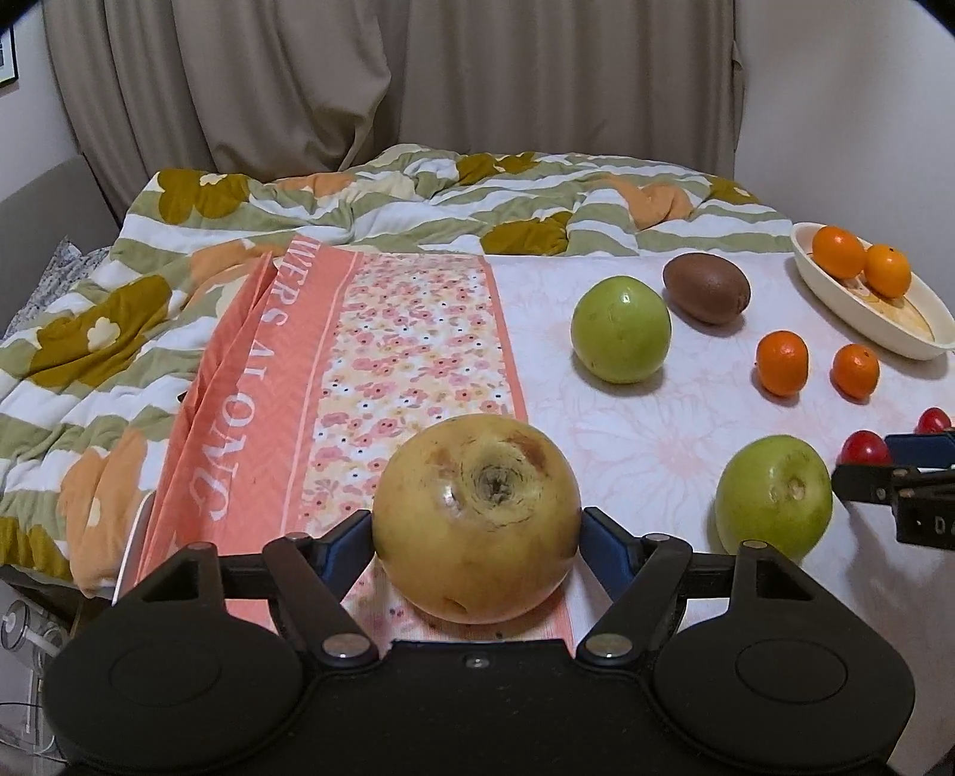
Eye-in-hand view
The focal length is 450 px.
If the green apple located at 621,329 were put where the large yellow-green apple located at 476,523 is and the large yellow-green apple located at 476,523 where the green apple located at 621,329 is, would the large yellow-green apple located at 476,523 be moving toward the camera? no
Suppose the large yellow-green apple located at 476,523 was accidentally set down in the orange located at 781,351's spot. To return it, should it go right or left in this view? left
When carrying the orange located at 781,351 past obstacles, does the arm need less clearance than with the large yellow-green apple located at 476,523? yes
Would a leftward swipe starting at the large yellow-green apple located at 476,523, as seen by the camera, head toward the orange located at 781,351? no
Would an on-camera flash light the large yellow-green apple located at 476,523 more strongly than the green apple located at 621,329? yes
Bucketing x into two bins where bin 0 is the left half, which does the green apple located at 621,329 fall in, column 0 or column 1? column 1
